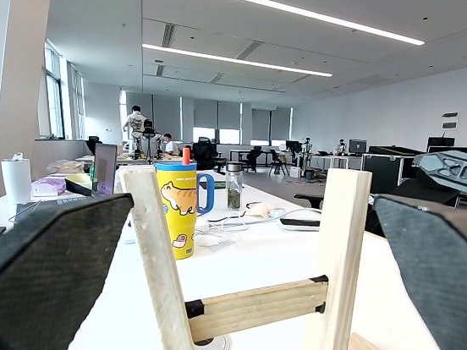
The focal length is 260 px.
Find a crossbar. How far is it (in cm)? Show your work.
Location: (256, 304)
Edges: (256, 288), (263, 325)
Size in the image = √((263 - 256)² + (325 - 288)²) = 38 px
Actual size ≈ 2.7 cm
Distance = focal length · actual size / size in the image = 260 · 2.7 / 38 = 18.5 cm
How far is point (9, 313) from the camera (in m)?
0.046
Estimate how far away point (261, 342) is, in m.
0.324
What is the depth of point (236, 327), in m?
0.180
